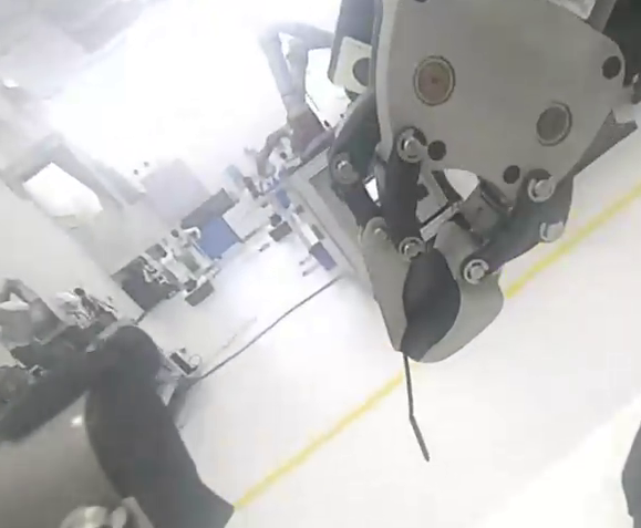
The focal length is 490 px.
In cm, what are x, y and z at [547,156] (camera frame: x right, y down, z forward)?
(7.2, -3.2, 15.3)

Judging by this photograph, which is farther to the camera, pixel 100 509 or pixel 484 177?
pixel 484 177

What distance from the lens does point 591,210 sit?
90.53 inches

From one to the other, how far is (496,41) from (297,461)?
7.478 ft

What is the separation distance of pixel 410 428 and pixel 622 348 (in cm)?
82.2

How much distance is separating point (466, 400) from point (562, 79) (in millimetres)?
1725

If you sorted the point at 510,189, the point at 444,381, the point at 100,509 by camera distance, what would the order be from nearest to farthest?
the point at 100,509
the point at 510,189
the point at 444,381

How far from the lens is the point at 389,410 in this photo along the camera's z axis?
2026 millimetres

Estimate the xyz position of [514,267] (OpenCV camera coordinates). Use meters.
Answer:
(0.978, 0.027, 2.373)

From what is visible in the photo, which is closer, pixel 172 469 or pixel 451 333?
pixel 172 469

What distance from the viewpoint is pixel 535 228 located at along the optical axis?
16.4cm

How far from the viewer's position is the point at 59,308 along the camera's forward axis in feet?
13.957

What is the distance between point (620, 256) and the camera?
6.001 ft

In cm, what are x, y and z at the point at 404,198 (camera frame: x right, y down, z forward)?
(2.9, -1.9, 16.5)

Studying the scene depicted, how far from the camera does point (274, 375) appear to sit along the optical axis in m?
3.422

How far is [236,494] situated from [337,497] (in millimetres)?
750

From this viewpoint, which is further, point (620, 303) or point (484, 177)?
point (620, 303)

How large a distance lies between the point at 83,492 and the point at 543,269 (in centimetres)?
233.2

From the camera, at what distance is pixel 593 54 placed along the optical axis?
14.4cm

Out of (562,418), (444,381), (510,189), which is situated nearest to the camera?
(510,189)

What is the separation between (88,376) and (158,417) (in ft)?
0.051

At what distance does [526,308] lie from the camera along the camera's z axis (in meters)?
1.969

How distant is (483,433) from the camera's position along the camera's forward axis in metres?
1.484
